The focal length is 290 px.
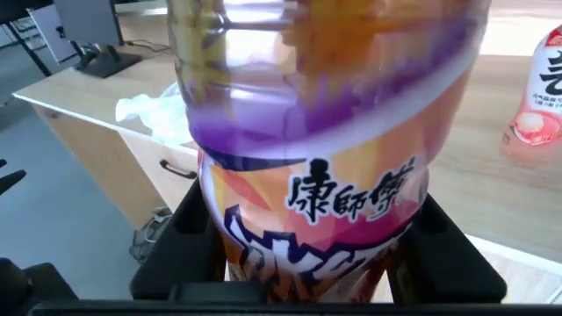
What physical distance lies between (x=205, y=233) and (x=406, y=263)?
5.8 cm

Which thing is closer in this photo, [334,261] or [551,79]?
[334,261]

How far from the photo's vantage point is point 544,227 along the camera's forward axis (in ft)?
1.004

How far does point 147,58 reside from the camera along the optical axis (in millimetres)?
1054

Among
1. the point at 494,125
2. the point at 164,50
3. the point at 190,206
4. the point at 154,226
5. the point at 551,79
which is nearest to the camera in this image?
the point at 190,206

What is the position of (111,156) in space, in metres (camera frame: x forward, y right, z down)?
(1.443, -0.847, -0.008)

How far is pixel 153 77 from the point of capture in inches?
34.73

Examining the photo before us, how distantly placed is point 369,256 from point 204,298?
0.140 feet

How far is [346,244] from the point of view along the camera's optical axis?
0.231 ft

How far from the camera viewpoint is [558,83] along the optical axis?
0.282 m

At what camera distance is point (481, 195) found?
1.142 ft

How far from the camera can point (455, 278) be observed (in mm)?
67

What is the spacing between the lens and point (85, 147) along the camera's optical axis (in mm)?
1312

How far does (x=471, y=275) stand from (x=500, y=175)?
376 millimetres

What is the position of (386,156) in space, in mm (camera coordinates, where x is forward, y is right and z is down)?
(61, 23, 0)

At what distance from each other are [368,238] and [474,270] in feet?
0.086

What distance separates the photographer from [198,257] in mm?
73

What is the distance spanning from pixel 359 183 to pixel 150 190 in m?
1.792

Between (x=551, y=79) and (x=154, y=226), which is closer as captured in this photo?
(x=551, y=79)

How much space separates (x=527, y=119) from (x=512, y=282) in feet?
0.592

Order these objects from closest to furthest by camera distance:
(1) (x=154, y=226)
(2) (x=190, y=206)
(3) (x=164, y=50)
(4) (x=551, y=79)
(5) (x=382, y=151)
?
1. (5) (x=382, y=151)
2. (2) (x=190, y=206)
3. (4) (x=551, y=79)
4. (3) (x=164, y=50)
5. (1) (x=154, y=226)

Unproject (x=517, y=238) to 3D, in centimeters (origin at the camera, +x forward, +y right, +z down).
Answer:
(30.5, 25.6, 8.6)

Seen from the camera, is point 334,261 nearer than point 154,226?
Yes
